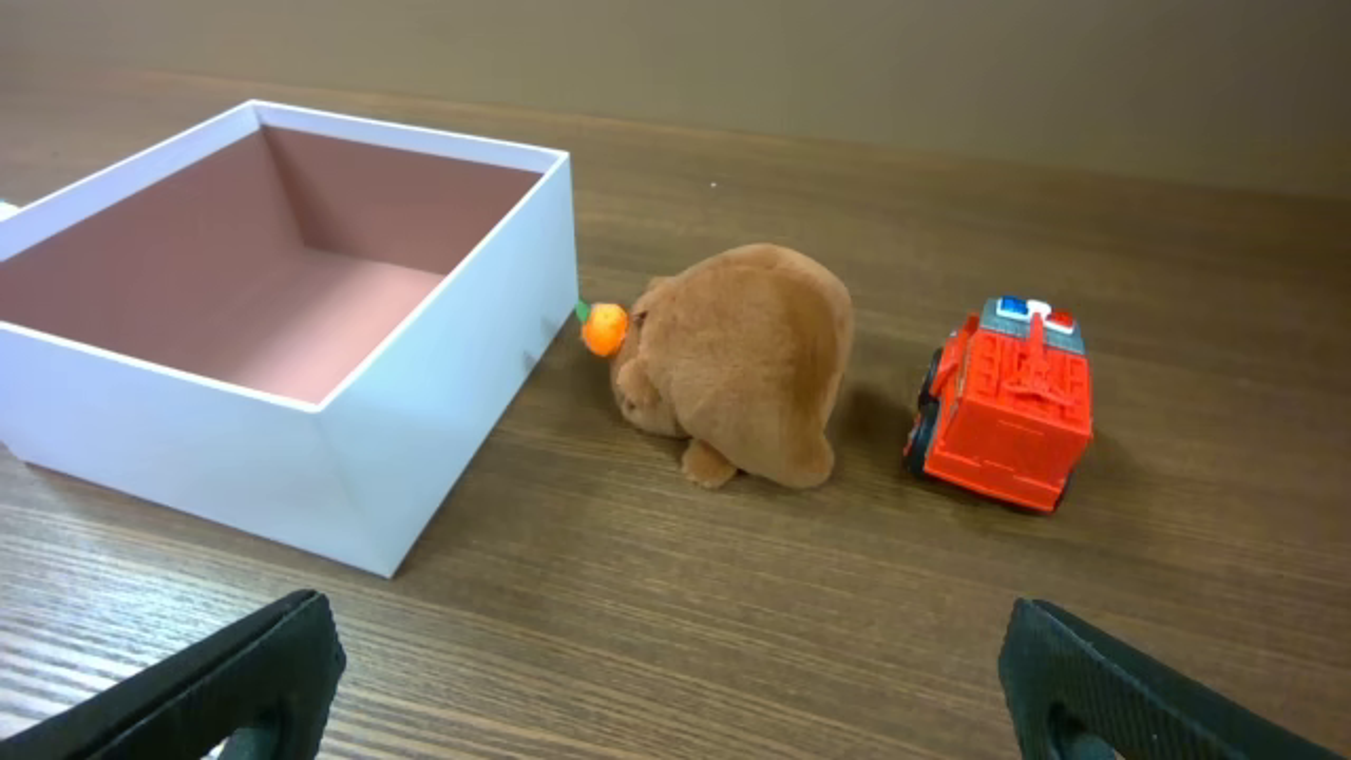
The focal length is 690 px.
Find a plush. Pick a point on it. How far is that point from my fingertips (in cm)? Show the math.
Where the fingertips would meet: pixel (668, 628), depth ≈ 9.5 cm
Plush: pixel (739, 366), depth ≈ 26.5 cm
Ahead = object depth − fingertip depth = 26.5 − 9.5 = 17.0 cm
Right of the fingertips ≈ 2.7 cm
Down from the fingertips ≈ -3.9 cm
Straight-line distance = √(ahead² + right² + down²) = √(17.0² + 2.7² + (-3.9)²) = 17.6 cm
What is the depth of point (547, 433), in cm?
31.8
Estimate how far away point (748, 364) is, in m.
0.265
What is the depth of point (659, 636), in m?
0.248
